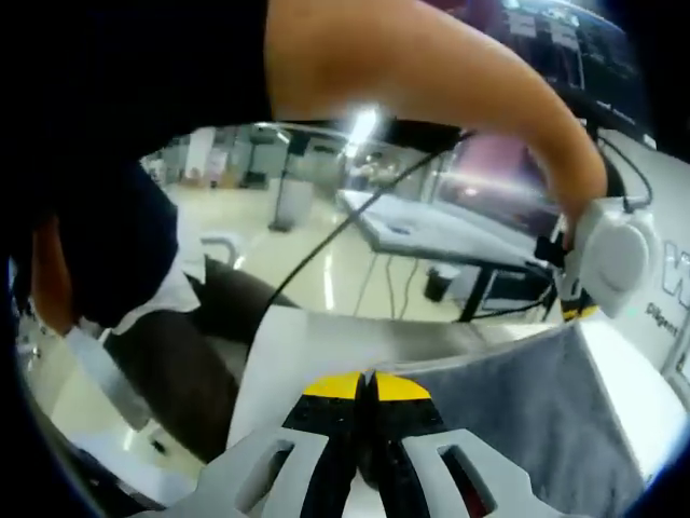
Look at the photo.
<question>Is the separation between point (323, 365) and the camera under 100 mm? Yes or no?</question>
<answer>No.</answer>
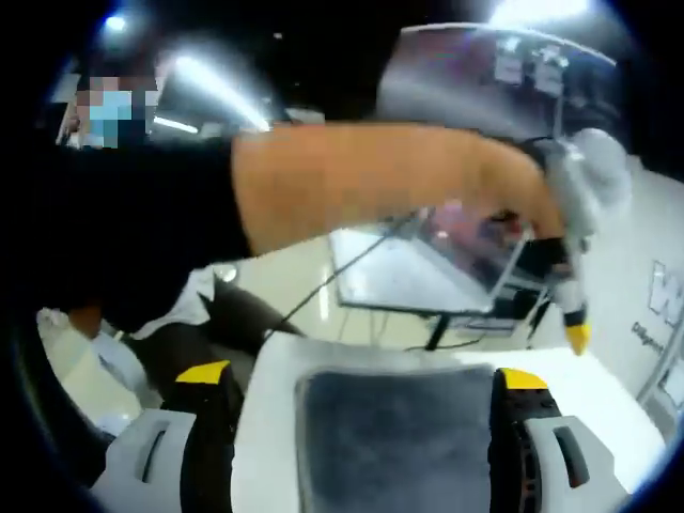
<question>Is the separation between point (448, 358) and the camera under 300 mm? Yes or no?</question>
<answer>No.</answer>
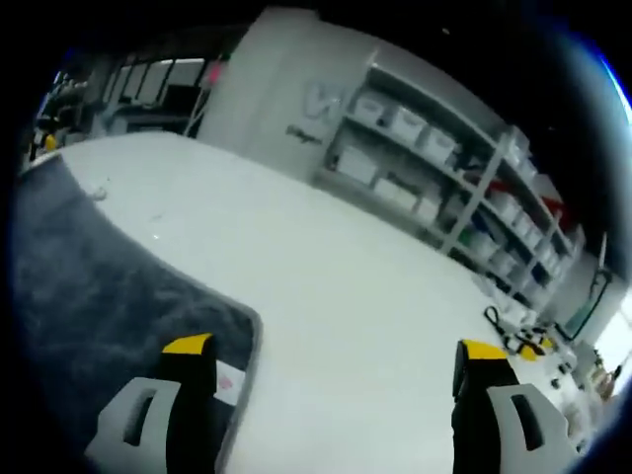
<question>Is the separation between point (284, 69) and the camera under 1000 mm? Yes or no?</question>
<answer>No.</answer>
